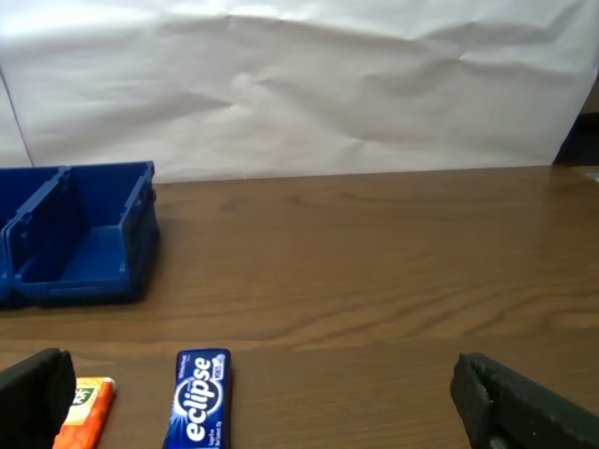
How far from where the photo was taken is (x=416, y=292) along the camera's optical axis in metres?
0.398

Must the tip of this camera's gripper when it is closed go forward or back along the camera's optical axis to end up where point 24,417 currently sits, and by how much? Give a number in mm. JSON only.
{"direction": "back", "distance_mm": 24}

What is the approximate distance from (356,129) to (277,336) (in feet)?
1.224

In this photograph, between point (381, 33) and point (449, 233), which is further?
point (381, 33)

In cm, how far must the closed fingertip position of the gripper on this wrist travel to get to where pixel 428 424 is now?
22.4

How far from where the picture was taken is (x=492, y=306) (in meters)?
0.384

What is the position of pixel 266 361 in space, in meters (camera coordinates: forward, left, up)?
(0.317, 0.026, -0.107)

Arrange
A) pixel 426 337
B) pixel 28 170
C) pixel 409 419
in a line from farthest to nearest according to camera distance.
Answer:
pixel 28 170 > pixel 426 337 > pixel 409 419

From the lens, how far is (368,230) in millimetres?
499

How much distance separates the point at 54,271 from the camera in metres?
0.385

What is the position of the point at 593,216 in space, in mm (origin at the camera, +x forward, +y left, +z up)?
(544, -370, 10)

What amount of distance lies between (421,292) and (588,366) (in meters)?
0.134

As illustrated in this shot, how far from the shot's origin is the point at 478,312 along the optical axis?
1.233 feet

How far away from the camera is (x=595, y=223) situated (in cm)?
52.8

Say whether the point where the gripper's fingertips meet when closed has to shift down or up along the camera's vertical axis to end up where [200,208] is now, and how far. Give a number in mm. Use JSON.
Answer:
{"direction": "up", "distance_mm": 52}

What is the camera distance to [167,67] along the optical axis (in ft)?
1.717

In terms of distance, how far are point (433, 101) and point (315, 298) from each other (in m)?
0.379

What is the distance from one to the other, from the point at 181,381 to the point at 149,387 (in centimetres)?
4.2

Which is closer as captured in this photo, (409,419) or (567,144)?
(409,419)

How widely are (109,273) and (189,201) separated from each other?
0.178 m

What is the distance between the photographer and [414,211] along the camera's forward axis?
544 millimetres

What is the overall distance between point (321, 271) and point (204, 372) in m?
0.182

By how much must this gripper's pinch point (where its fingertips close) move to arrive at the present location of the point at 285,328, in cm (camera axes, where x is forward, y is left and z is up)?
(25.0, 0.5, -5.8)

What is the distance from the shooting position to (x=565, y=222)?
52.9 centimetres

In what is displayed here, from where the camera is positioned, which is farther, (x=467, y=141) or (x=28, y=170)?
(x=467, y=141)

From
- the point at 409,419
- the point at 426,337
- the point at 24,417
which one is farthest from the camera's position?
the point at 426,337

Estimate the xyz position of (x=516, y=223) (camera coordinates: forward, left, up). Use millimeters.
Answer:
(523, -265, 1)
